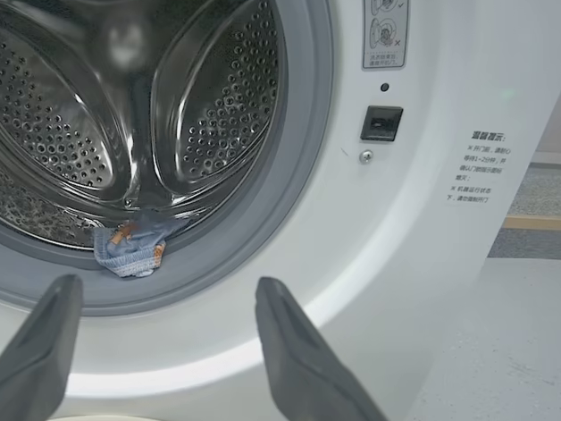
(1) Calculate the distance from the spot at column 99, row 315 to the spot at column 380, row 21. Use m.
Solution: 0.287 m or so.
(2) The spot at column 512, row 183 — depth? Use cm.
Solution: Roughly 31.8 cm from the viewpoint.
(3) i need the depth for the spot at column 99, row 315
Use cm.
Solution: 33.8 cm or so.
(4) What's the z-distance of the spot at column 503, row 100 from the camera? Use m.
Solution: It's about 0.287 m away.
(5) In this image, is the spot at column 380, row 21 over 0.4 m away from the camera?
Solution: No
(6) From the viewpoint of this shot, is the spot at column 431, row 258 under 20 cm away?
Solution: No
